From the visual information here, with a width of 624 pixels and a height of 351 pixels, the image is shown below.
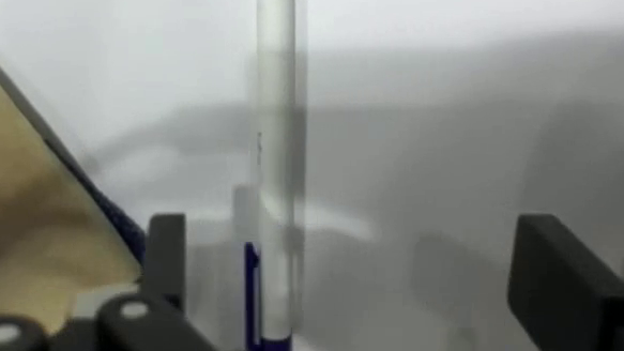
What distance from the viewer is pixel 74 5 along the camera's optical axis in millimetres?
248

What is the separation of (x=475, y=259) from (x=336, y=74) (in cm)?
7.4

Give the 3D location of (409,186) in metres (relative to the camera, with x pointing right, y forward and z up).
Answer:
(0.030, 0.254, -0.003)

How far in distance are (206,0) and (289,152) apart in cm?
5.5

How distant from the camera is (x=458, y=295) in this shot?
0.863 ft

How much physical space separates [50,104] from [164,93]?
0.135ft

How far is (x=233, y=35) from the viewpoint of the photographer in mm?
246

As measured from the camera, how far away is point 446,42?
240mm

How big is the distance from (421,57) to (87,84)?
108mm

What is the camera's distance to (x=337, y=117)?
250 millimetres

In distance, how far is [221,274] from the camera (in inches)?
10.63

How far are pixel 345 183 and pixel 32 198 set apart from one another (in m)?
0.105

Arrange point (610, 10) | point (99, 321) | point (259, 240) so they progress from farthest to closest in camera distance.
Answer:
point (259, 240), point (610, 10), point (99, 321)

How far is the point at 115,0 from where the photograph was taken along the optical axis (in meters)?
0.246

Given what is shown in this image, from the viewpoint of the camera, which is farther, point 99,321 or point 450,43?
point 450,43

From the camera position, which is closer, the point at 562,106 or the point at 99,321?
the point at 99,321

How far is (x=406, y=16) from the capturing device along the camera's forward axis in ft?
0.783

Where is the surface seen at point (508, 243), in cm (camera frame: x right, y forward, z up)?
(6.0, 25.6, -2.1)

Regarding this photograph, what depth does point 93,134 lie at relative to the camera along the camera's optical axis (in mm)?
260

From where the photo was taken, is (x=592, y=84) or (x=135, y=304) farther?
(x=592, y=84)

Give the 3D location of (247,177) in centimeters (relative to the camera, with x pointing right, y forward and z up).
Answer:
(-2.2, 25.8, -0.1)

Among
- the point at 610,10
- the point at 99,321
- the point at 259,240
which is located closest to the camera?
the point at 99,321

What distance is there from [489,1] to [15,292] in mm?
179
